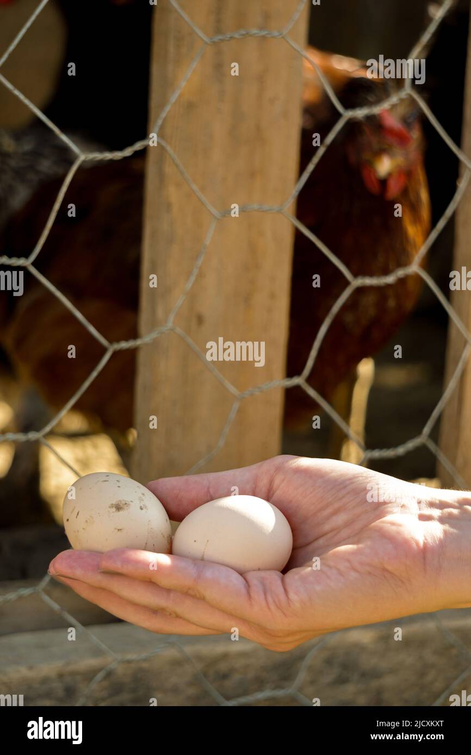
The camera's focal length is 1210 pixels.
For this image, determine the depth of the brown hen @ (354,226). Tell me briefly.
Around 921 mm.
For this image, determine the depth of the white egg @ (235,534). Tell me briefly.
Around 563 mm.
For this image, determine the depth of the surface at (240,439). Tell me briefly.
Around 689 mm.
